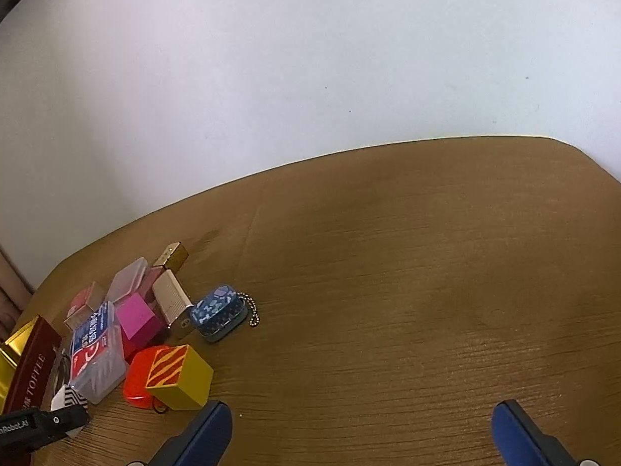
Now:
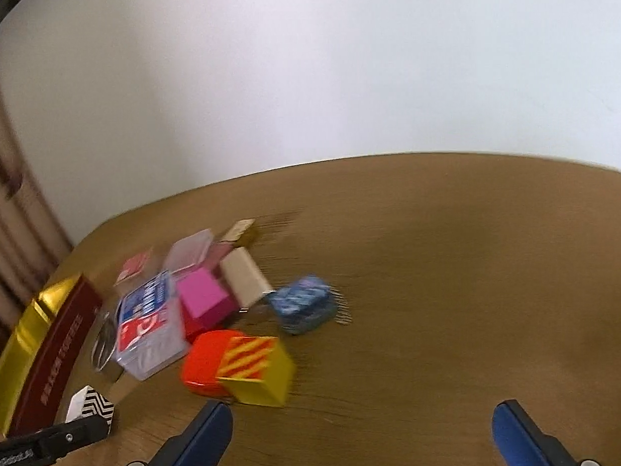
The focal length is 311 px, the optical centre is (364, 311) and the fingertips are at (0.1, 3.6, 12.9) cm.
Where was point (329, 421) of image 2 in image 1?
[246, 416]
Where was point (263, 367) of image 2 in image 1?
[178, 372]
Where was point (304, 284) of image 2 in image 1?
[216, 294]
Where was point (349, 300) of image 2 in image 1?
[260, 303]
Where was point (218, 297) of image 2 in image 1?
[148, 317]
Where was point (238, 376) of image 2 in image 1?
[160, 383]
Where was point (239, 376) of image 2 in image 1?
[161, 383]
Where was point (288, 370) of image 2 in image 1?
[208, 375]
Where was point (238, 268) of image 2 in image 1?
[166, 288]
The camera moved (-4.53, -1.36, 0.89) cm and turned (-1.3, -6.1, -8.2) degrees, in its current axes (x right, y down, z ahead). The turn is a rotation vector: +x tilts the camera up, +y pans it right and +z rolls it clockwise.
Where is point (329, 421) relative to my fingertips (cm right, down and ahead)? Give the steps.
In image 1: (246, 416)
Lens distortion: too large to triangulate
Estimated depth ≈ 18.9 cm
Right of the camera ≈ -2.2 cm
Down from the camera ≈ 7.0 cm
Offset = (right, down, depth) − fingertips = (-2.2, 7.0, 18.9) − (0.1, 3.6, 12.9) = (-2.3, 3.4, 6.0) cm
Between the fingers? no
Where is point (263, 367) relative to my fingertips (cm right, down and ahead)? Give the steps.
In image 1: (178, 372)
Lens distortion: too large to triangulate
Estimated depth ≈ 18.4 cm
Right of the camera ≈ -6.3 cm
Down from the camera ≈ 3.5 cm
Offset = (right, down, depth) − fingertips = (-6.3, 3.5, 18.4) − (0.1, 3.6, 12.9) = (-6.4, -0.1, 5.5) cm
Between the fingers? no
